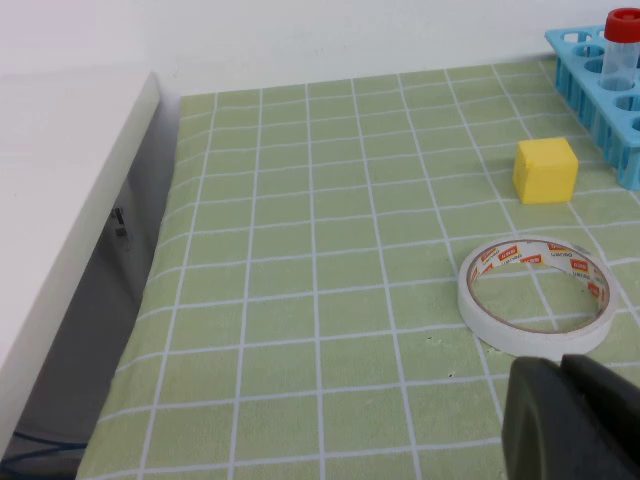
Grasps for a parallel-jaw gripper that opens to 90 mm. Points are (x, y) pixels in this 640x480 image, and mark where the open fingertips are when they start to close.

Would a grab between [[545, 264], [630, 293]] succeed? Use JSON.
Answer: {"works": false, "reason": "finger_hits_object"}

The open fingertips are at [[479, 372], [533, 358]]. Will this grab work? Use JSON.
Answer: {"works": false, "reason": "finger_hits_object"}

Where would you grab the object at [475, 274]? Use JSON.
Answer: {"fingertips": [[442, 283], [491, 291]]}

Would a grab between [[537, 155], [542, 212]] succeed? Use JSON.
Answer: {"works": true}

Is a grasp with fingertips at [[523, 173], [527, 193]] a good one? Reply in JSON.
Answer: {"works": false, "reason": "too_narrow"}

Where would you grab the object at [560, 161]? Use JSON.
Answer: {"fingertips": [[502, 184], [581, 178]]}

